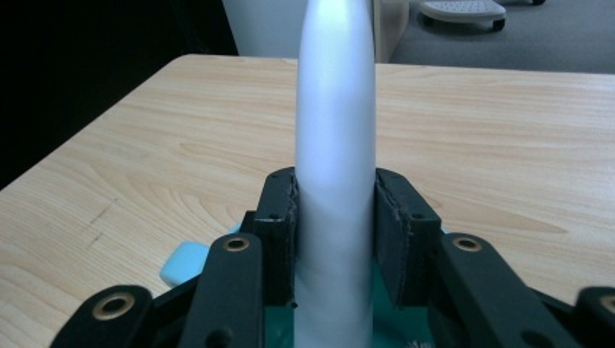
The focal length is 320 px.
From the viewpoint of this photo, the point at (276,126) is 12.4 inches away.
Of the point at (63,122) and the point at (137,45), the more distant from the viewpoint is the point at (137,45).
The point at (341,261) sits 3.6 inches from the camera.
